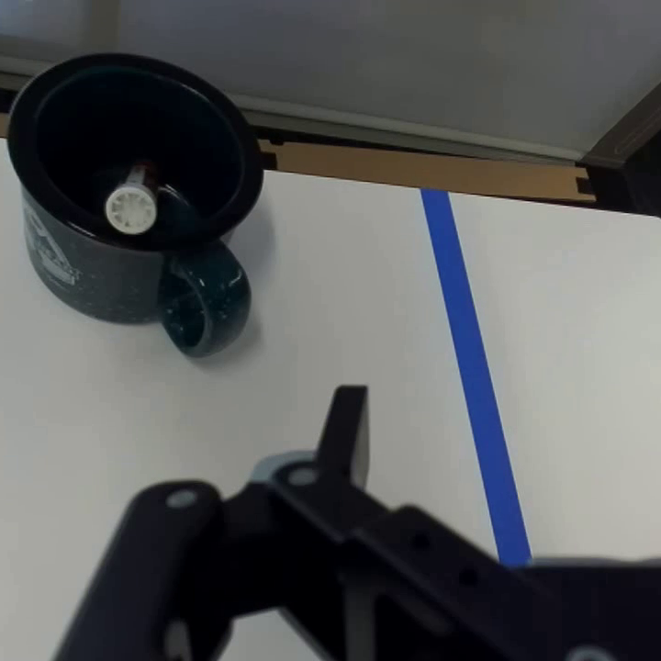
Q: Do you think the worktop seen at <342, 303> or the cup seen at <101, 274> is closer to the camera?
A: cup
